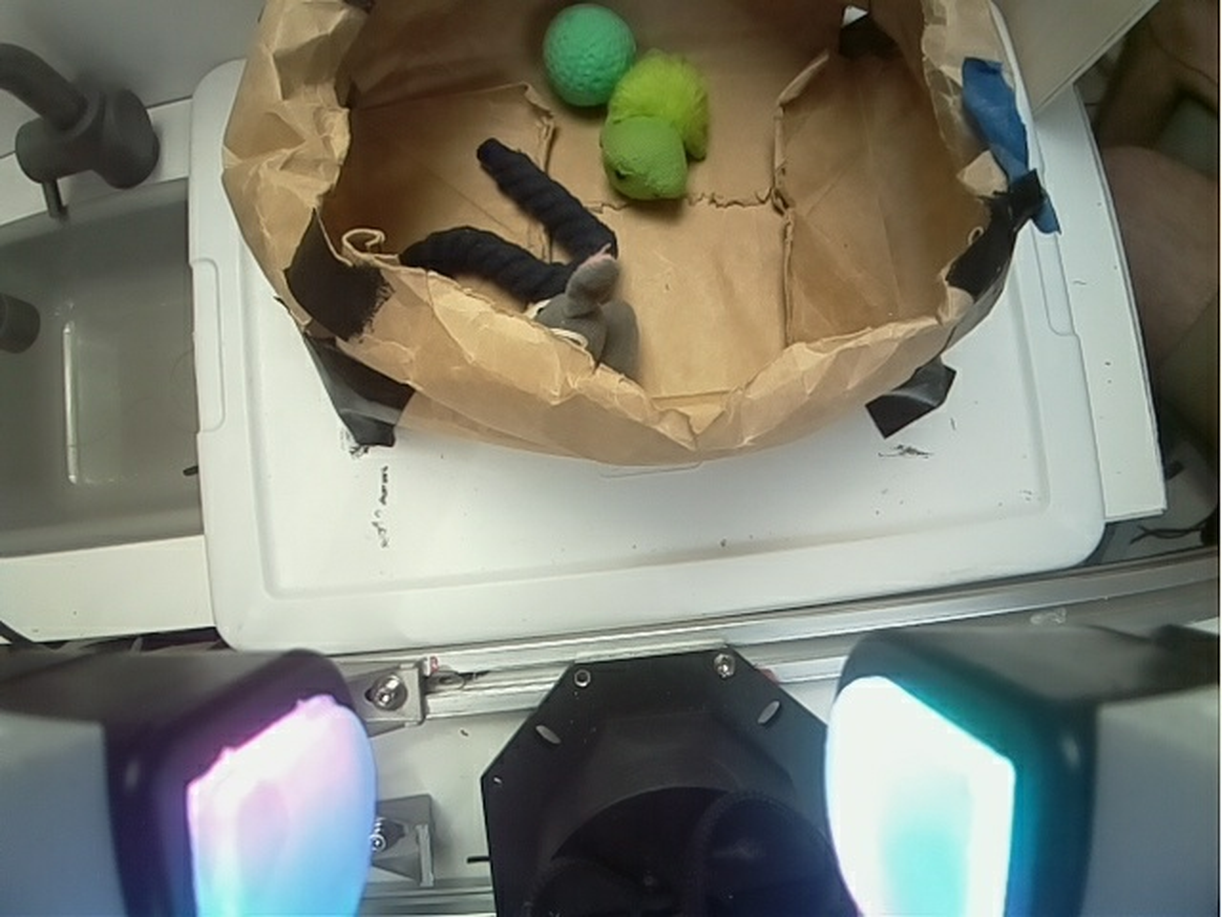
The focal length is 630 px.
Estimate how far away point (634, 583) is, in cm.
27.9
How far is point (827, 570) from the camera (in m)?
0.279
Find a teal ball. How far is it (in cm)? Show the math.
Position in the image: (587, 42)
Edges: (545, 55), (634, 55)
Size in pixels = 634 - 545 = 89 px
Real size ≈ 3.9 cm
Depth = focal length × real size / size in pixels = 630 × 3.9 / 89 = 27.6 cm
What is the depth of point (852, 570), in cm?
27.8
